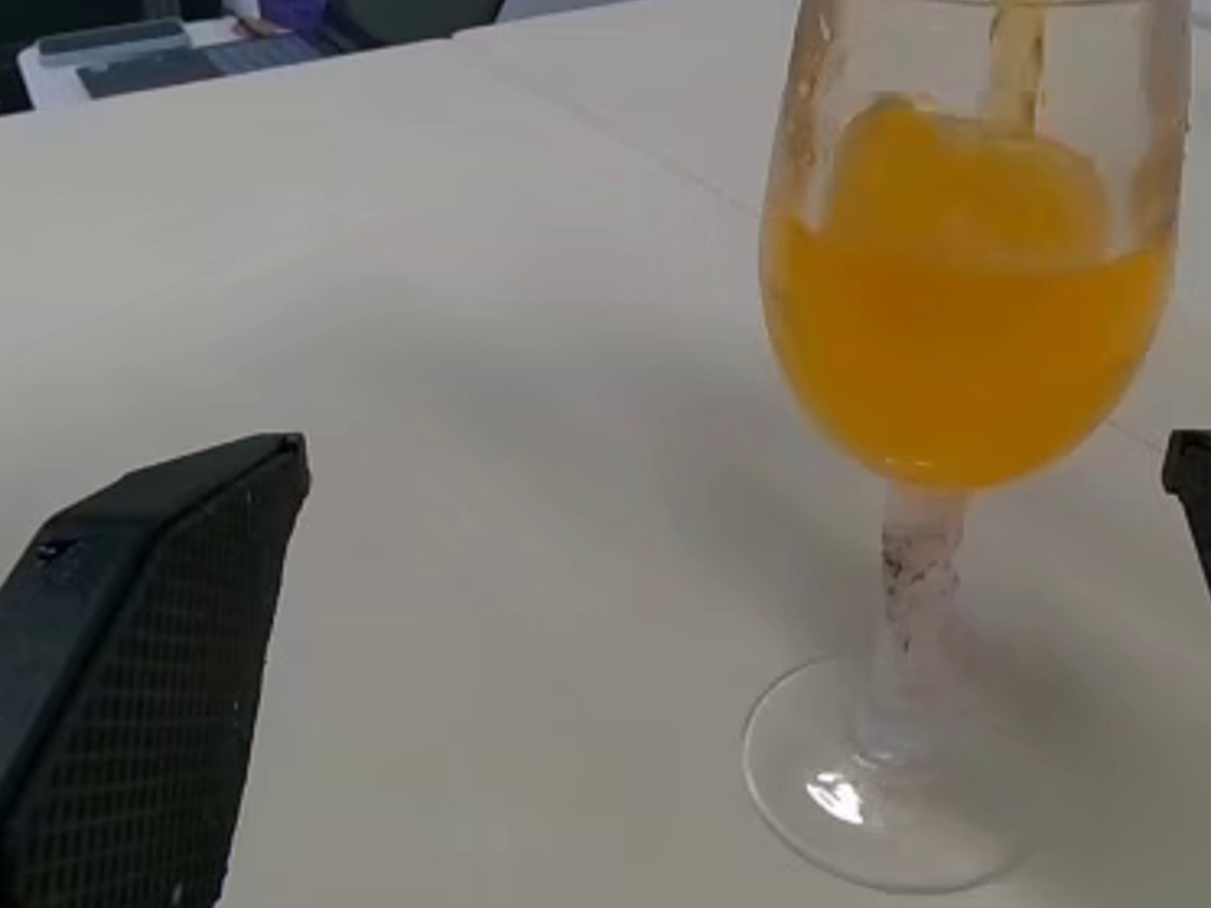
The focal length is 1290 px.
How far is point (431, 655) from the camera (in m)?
0.311
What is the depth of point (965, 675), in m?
0.300
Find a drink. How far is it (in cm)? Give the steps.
Position in the image: (961, 327)
Opposite edges: (833, 438), (1077, 154)
Size in pixels = √((1077 - 833)² + (438 - 154)²) = 374 px
Physical size ≈ 6.6 cm
Distance = focal length × physical size / size in pixels = 1290 × 6.6 / 374 = 22.8 cm
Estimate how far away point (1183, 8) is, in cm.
20.8
